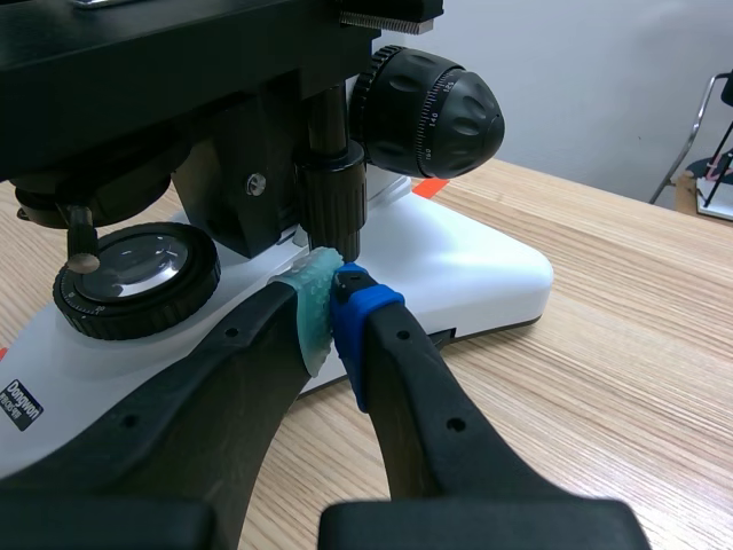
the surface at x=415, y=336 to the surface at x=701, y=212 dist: 1.006 meters
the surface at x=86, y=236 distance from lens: 0.115 meters
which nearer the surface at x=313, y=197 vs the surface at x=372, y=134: The surface at x=313, y=197
